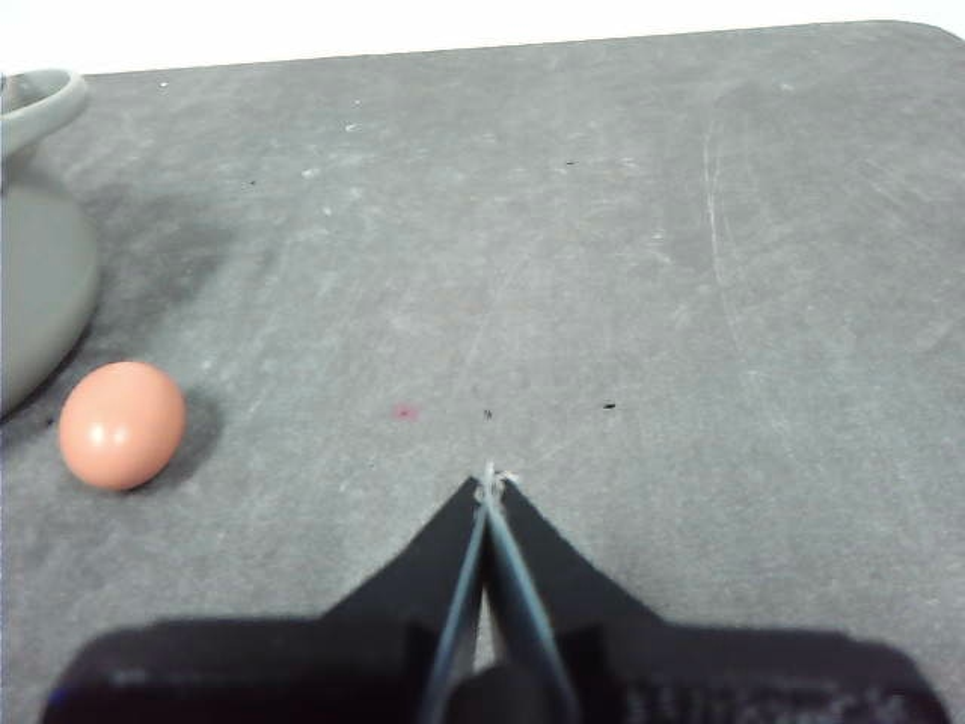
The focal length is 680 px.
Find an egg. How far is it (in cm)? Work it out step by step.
Position in the image: (122, 424)
Edges: (91, 484), (151, 365)
Span in pixels = √((151 − 91)² + (484 − 365)²) = 133 px
Real span ≈ 5.1 cm
Depth = focal length × real span ÷ span in pixels = 680 × 5.1 ÷ 133 = 26.1 cm
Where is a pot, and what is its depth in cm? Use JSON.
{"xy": [38, 287], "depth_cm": 29.1}
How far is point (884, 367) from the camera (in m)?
0.296
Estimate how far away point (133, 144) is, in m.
0.545
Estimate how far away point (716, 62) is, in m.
0.607
